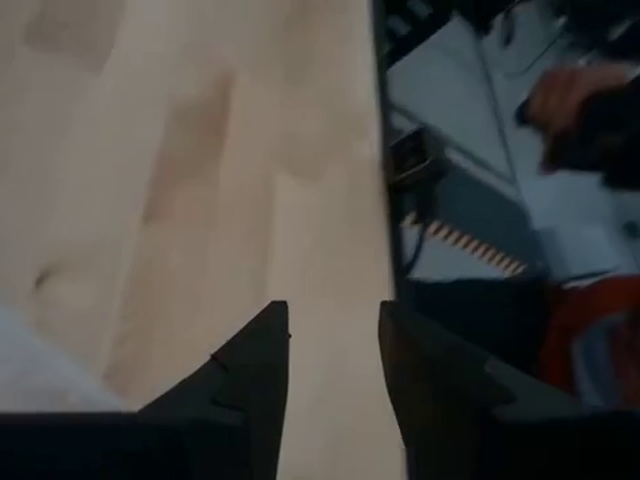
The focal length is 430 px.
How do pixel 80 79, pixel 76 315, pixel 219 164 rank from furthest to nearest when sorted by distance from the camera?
pixel 219 164, pixel 80 79, pixel 76 315

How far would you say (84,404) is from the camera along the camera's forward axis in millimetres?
184

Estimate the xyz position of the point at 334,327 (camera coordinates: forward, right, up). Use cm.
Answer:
(29.8, 0.9, -6.0)

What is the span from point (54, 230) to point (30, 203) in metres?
0.02

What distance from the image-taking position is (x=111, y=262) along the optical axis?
0.21 meters

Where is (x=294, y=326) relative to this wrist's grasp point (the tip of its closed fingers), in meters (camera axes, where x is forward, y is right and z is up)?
(0.166, -0.021, -0.035)

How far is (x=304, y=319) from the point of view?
284 mm

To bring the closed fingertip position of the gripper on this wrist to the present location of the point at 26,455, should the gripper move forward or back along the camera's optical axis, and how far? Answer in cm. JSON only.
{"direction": "back", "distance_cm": 7.6}

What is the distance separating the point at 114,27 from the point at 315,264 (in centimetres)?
20.5

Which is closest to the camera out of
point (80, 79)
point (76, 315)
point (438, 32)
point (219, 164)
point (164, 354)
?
point (76, 315)

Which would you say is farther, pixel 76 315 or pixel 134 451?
pixel 76 315

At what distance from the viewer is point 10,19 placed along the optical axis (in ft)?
0.74

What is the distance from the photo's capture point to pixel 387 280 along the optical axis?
1.163ft

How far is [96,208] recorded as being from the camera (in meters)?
0.22

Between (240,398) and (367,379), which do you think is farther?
(367,379)

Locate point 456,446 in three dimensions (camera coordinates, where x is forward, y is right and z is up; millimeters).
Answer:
(68, 21, -32)

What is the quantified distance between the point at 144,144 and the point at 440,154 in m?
0.25

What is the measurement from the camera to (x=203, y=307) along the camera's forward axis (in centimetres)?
23.9

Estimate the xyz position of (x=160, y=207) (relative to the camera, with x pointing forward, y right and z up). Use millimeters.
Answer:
(244, -92, 19)

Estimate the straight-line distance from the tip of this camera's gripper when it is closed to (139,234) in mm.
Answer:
160

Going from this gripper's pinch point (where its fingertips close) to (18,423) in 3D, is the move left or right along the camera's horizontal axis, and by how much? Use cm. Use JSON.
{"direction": "left", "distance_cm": 2.8}

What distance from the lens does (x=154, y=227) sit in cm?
23.7

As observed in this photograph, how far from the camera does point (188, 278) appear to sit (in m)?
0.24

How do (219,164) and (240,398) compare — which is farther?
(219,164)

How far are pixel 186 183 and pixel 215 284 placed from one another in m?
0.07

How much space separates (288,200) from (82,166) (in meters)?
0.14

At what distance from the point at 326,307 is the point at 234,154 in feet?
0.41
